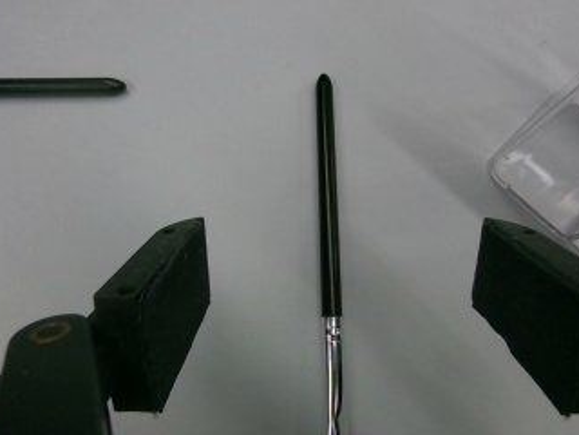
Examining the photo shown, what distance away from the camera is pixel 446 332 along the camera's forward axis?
0.471ft

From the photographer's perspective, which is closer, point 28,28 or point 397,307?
point 397,307

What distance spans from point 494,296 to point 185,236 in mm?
72

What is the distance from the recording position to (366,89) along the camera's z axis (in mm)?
173

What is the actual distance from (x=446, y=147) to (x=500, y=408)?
0.102m

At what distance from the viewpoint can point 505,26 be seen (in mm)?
183

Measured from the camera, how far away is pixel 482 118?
169mm

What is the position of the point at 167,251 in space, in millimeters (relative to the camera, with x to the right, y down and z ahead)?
(-24, 7, 80)

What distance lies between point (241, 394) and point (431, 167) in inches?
4.53

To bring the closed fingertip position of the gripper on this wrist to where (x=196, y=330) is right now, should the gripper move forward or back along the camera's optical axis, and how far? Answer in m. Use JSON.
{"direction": "back", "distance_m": 0.022}

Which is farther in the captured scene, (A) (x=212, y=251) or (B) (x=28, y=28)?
(B) (x=28, y=28)

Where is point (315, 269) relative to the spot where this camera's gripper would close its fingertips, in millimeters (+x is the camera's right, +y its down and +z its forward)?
(-4, 13, 39)

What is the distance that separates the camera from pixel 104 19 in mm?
183

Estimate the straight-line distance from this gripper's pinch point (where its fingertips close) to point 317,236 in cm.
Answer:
4.2

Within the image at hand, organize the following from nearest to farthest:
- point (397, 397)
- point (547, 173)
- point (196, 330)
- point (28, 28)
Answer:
point (196, 330)
point (397, 397)
point (547, 173)
point (28, 28)

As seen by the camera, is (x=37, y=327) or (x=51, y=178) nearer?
(x=37, y=327)

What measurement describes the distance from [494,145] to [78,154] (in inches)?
6.87

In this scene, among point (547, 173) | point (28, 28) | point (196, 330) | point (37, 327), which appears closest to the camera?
point (37, 327)

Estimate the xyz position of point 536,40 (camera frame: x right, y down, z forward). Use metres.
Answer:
(0.118, -0.084, 0.180)

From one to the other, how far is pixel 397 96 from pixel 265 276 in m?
0.097

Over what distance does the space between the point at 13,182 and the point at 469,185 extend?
0.605ft

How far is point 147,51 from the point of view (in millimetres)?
178

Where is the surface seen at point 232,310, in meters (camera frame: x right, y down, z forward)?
(-0.021, 0.034, 0.146)

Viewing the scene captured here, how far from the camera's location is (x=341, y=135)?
16.6 cm

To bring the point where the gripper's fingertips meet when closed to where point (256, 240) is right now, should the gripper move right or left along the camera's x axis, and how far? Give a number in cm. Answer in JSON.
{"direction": "left", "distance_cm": 2.7}

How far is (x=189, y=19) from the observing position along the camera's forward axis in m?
0.183

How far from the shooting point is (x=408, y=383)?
0.139 m
